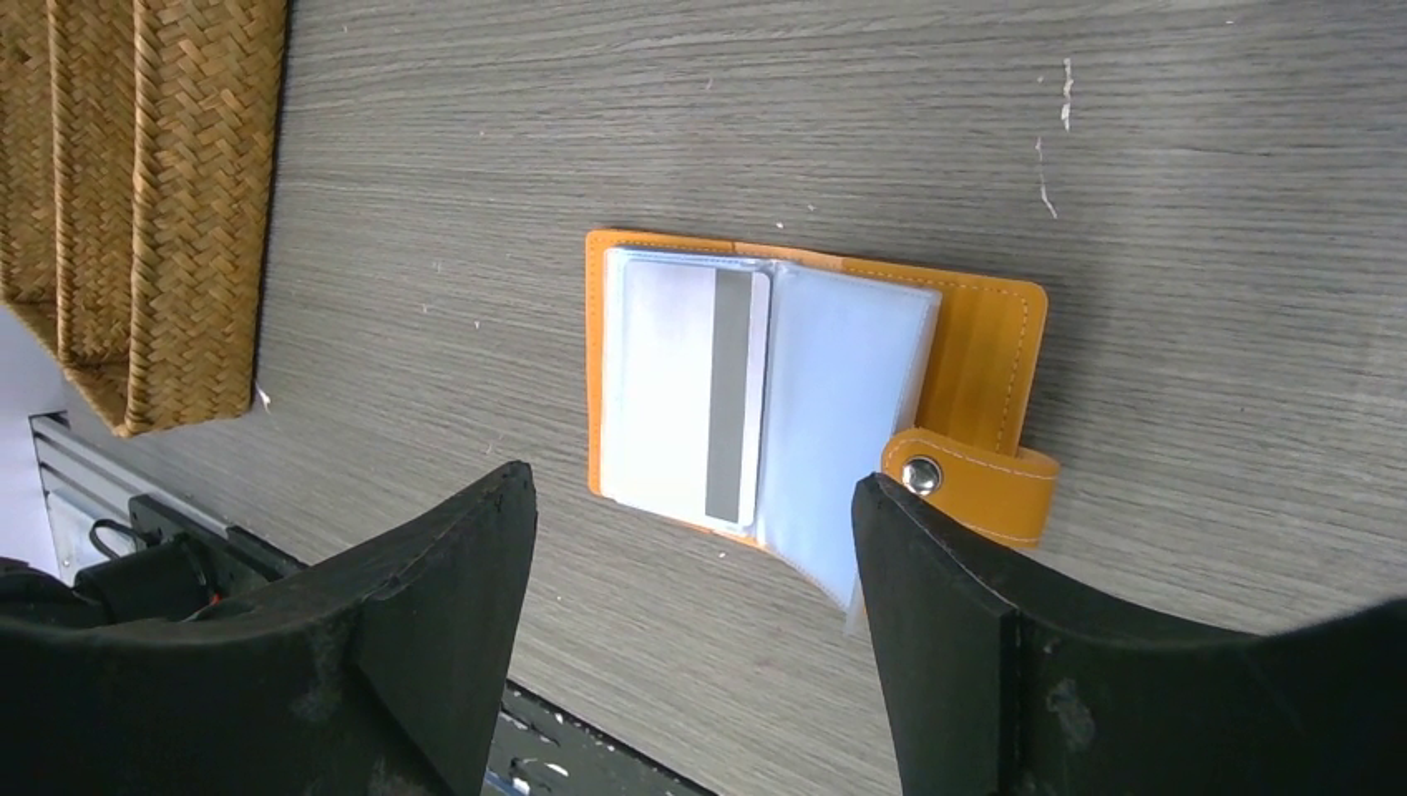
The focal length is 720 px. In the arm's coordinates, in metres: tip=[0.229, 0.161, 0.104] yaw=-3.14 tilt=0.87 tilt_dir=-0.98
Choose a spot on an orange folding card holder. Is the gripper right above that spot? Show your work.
Orange folding card holder: pixel (994, 473)
Going straight down, the gripper lands at: (827, 421)
Error right in the picture ≈ 0.050 m
Error up in the picture ≈ -0.003 m
Picture right, in the arm's axes = (cos(yaw), sin(yaw)) = (cos(-3.14), sin(-3.14)) = (-1.000, -0.002)
Picture up, in the arm's axes = (-sin(yaw), cos(yaw)) = (0.002, -1.000)
Move = error right × picture right + error up × picture up = 0.050 × (-1.000, -0.002) + (-0.003) × (0.002, -1.000) = (-0.050, 0.003) m
New position = tip + move = (0.229, 0.161) + (-0.050, 0.003) = (0.179, 0.164) m
Length of the move = √((-0.050)² + 0.003²) = 0.050 m
Lined up (within 0.02 m)? 0.050 ≥ 0.02, so no
